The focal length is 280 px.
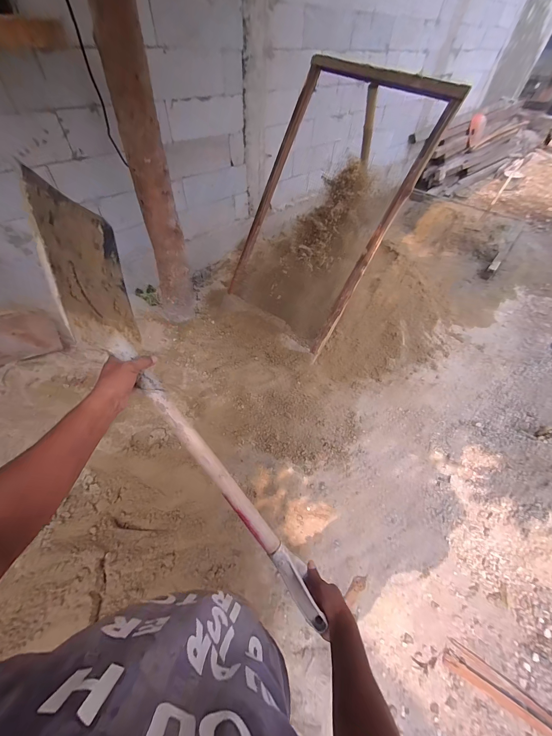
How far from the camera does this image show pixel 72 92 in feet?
4.513

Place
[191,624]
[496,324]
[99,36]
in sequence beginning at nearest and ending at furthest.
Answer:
[191,624] → [99,36] → [496,324]

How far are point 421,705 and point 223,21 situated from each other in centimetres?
354.2

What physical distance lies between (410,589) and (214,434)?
46.60 inches

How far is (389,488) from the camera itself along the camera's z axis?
1512mm

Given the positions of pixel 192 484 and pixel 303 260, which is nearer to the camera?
pixel 192 484

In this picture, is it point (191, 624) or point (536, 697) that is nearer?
point (191, 624)

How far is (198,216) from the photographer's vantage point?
2209 millimetres

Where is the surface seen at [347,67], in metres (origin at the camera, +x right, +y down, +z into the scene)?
(0.378, -1.596, 1.479)

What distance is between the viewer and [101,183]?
166.7 centimetres

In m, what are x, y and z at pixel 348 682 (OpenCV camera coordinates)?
(0.118, 0.514, 0.456)

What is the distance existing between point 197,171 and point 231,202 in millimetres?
378

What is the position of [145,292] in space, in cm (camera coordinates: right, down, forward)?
(-98.9, -57.3, 211.1)

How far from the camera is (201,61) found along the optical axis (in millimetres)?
1706

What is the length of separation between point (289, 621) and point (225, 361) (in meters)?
1.335

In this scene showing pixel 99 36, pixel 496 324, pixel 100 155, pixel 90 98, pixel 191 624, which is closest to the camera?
pixel 191 624

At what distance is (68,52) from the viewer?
128.9cm

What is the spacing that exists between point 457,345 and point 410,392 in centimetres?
65.2

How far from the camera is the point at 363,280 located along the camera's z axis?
2231mm

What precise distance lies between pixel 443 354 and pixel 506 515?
3.613ft

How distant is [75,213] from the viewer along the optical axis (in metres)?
0.556

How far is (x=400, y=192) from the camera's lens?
56.03 inches

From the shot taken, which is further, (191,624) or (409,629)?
(409,629)
